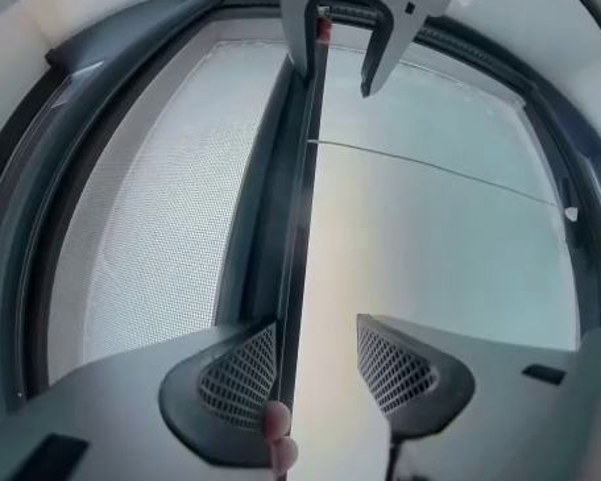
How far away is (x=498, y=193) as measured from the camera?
21.4 centimetres

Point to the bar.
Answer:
(297,273)

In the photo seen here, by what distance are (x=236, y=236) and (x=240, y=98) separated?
0.773 feet

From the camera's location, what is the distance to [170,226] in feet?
0.609

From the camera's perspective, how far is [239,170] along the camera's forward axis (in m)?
0.205

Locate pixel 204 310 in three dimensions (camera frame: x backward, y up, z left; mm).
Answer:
(-167, -63, 85)

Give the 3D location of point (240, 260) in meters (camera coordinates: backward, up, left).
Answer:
(-0.116, -0.012, 0.035)

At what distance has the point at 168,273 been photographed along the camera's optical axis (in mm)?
173

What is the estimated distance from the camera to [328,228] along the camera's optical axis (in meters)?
0.192

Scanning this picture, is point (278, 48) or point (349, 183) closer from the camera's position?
point (349, 183)

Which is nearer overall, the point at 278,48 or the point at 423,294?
the point at 423,294

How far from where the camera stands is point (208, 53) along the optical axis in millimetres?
269

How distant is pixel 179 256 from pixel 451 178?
1.096 ft

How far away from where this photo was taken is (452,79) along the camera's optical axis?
0.286m

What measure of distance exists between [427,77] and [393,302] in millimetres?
440

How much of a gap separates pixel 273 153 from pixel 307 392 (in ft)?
0.644

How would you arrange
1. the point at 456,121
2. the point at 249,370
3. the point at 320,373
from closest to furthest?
the point at 249,370 → the point at 320,373 → the point at 456,121

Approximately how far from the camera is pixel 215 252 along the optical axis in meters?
0.181
